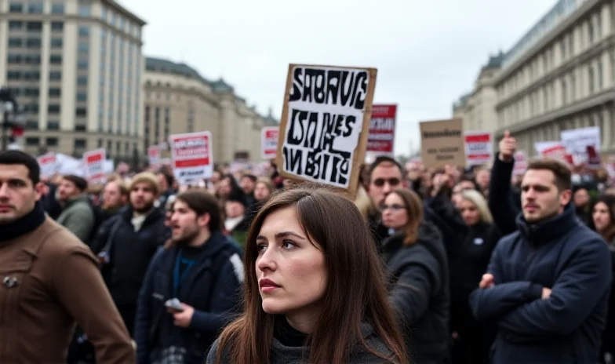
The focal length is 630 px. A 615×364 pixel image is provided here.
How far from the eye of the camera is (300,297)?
196cm

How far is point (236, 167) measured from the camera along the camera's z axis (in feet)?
107

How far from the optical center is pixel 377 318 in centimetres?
207

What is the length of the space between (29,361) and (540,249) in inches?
120

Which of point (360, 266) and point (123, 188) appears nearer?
point (360, 266)

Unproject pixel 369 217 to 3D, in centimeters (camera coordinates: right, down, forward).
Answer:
(54, 32, 552)

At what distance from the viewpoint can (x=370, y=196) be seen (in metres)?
5.75

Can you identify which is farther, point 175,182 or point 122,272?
point 175,182

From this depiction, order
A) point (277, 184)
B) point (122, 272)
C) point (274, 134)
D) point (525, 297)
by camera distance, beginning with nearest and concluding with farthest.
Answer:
1. point (525, 297)
2. point (122, 272)
3. point (277, 184)
4. point (274, 134)

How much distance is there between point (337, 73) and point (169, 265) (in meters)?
1.86

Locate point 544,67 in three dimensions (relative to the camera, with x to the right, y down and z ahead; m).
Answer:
(25.09, -12.07, 66.12)

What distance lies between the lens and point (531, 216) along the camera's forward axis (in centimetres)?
402

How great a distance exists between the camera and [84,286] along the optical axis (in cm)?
335

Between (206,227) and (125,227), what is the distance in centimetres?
198

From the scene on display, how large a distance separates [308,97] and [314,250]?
94.3 inches

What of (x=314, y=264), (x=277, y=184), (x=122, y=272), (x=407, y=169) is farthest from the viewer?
(x=407, y=169)

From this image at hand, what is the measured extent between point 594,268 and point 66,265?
118 inches

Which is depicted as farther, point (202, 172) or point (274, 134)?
point (274, 134)

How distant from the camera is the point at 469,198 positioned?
670 centimetres

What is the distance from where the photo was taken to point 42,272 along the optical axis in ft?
10.9

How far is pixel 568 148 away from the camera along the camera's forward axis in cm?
1438

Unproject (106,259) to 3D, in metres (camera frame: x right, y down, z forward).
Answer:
(-2.03, 0.78, 6.30)

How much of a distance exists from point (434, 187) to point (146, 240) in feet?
15.3
